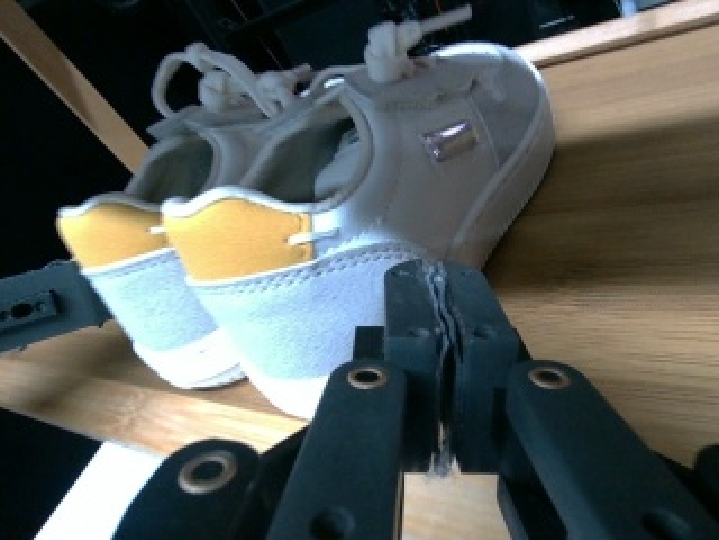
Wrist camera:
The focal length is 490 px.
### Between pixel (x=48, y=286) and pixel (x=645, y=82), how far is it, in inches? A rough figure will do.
approx. 9 in

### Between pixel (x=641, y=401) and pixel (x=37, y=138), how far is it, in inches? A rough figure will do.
approx. 48 in

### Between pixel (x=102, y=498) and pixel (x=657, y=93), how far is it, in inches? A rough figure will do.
approx. 20 in

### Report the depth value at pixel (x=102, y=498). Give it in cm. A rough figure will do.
approx. 45 cm

